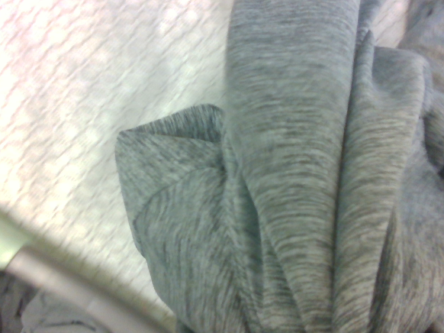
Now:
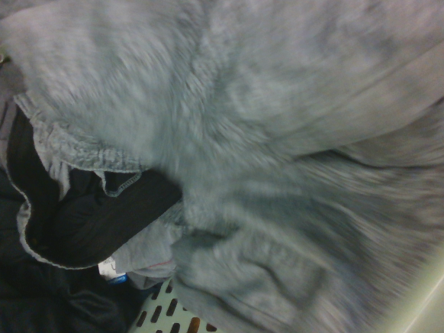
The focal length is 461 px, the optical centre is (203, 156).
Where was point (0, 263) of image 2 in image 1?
out of view
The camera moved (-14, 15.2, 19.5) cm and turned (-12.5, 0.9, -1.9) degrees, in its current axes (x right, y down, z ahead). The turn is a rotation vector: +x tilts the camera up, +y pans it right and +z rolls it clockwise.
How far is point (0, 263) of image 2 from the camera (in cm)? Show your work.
Same point in image 1: out of view, so can't triangulate
Depth by eye ≈ 52.1 cm
